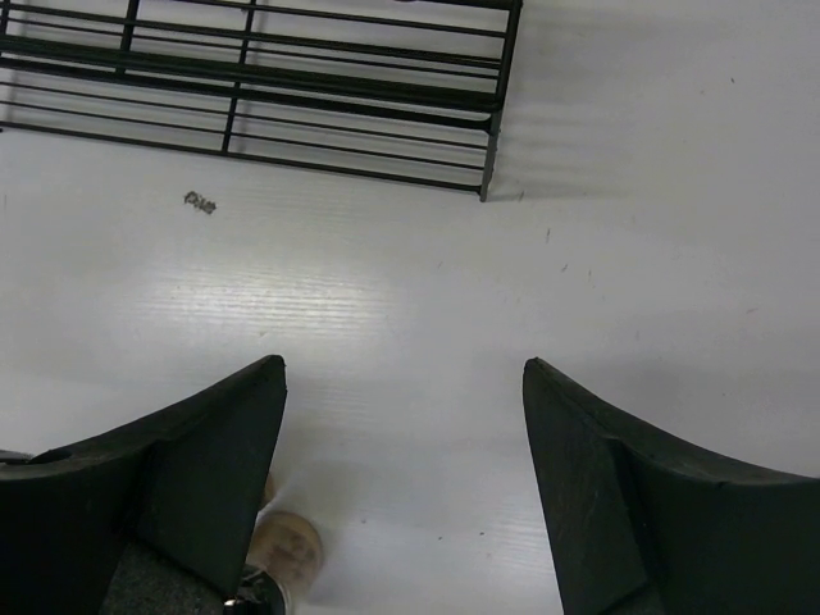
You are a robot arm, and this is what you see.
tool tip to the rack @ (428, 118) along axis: 28.7 cm
